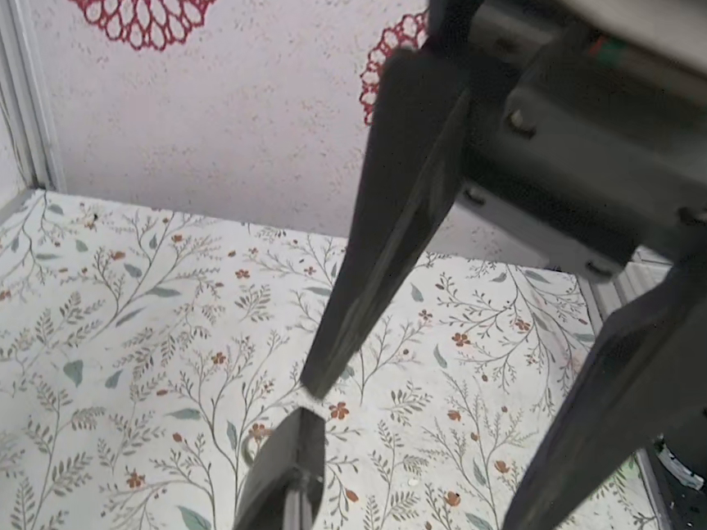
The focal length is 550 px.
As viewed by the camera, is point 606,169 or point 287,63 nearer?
point 606,169

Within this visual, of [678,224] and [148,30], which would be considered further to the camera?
[148,30]

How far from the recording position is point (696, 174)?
0.12 m

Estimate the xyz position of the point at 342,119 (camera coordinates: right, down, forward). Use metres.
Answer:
(-0.020, -0.168, 0.696)

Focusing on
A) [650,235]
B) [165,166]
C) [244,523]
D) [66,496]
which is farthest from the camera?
[165,166]

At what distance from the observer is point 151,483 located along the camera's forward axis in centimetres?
41.2

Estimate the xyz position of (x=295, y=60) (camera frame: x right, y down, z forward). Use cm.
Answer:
(-7.5, -22.7, 66.3)

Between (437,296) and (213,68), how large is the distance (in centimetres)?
37.4

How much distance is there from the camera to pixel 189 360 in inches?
20.28

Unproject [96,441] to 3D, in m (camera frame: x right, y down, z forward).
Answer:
(-0.216, 0.138, 0.432)

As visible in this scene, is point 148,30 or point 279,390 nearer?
point 279,390

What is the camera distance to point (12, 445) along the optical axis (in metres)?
0.42

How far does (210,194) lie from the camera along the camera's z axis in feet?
2.52

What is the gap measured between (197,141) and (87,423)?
40.0 centimetres

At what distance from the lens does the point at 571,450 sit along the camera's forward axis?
0.388 ft

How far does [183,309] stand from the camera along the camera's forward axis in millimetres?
567

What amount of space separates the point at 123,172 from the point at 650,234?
0.75 meters

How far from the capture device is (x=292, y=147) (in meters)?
0.72

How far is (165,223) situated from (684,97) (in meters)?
0.64

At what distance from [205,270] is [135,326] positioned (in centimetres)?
10.8

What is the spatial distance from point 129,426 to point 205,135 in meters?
0.40

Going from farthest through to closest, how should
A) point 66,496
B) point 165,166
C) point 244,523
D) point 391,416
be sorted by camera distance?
point 165,166 → point 391,416 → point 66,496 → point 244,523

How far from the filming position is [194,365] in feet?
1.68
